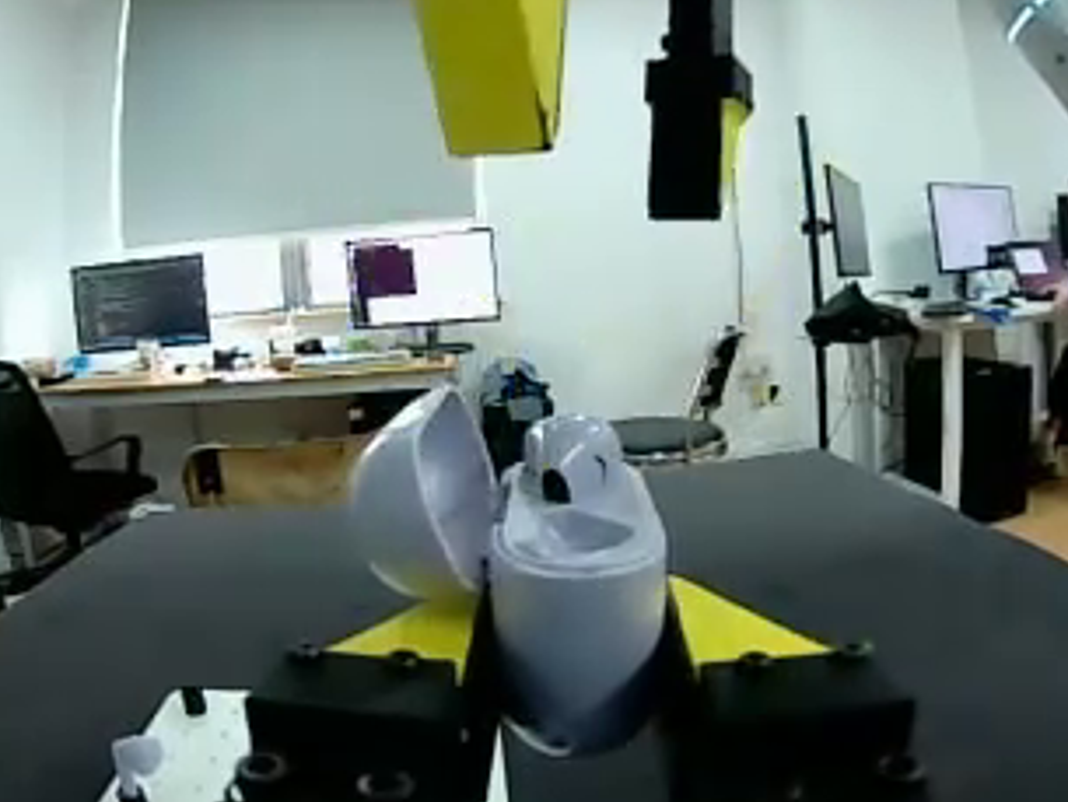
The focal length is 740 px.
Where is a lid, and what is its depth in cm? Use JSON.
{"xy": [421, 488], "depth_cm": 10.7}
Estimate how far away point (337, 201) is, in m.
2.846
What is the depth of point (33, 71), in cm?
235.3
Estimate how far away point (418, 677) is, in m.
0.086
